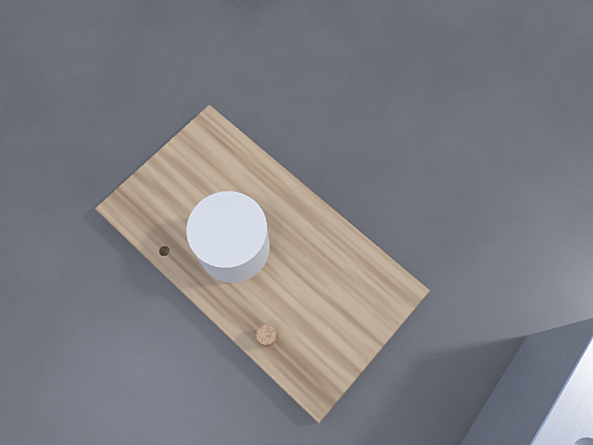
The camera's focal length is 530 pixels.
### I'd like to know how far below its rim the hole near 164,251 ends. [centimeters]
0.7 cm.

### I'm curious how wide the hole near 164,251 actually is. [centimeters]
0.5 cm.

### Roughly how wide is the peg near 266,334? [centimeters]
0.9 cm.

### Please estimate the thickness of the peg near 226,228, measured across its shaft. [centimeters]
3.6 cm.

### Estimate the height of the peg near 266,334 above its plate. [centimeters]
1.2 cm.

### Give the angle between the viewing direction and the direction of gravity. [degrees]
18 deg.

